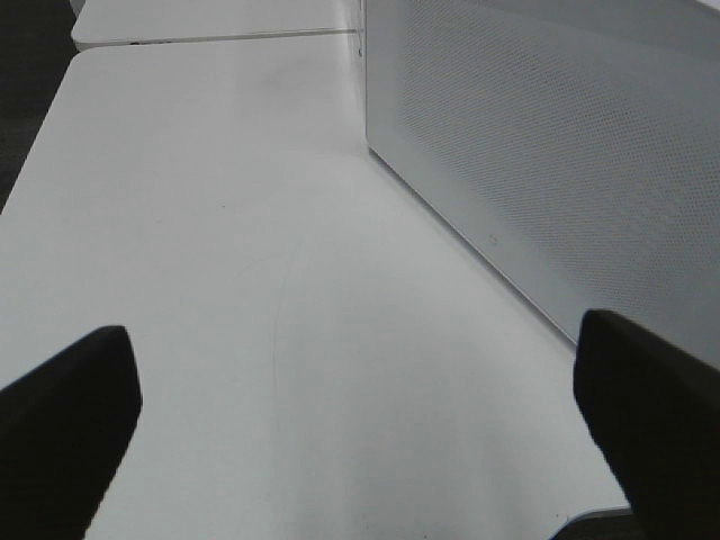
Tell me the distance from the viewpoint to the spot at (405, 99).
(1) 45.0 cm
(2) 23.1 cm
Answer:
(1)
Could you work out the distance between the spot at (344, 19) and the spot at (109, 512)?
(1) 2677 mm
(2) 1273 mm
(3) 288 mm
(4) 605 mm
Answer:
(4)
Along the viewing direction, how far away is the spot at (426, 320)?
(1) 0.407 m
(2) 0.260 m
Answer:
(1)
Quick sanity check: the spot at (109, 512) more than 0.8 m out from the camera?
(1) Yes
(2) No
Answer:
(2)
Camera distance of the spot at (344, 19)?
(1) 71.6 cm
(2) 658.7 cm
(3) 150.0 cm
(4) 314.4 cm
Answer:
(1)
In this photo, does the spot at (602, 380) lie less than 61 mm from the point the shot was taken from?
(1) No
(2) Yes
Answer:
(1)
